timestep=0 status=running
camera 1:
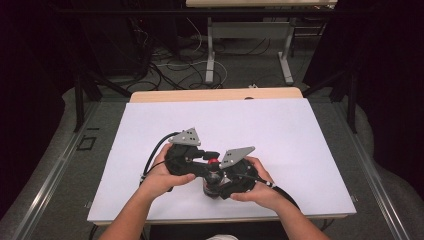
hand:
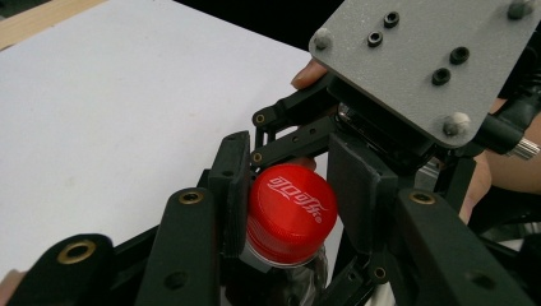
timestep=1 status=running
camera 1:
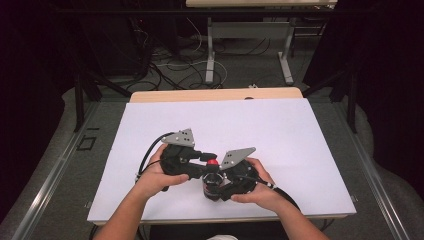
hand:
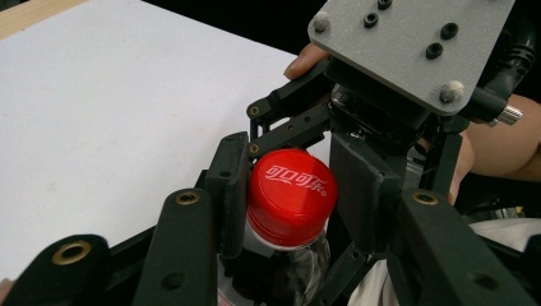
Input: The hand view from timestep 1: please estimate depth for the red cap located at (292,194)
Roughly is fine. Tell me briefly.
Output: Maybe 10 centimeters.
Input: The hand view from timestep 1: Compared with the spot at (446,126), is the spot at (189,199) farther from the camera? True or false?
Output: False
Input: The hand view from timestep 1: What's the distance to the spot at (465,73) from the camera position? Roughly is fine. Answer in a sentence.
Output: It's about 8 centimeters away.
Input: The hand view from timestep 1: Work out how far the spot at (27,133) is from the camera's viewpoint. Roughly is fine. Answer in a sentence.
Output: The spot at (27,133) sits about 30 centimeters away.
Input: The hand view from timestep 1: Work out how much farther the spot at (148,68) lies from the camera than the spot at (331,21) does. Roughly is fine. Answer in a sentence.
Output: The spot at (148,68) is farther by 31 centimeters.
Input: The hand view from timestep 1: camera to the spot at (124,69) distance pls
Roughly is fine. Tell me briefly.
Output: About 39 centimeters from the camera.
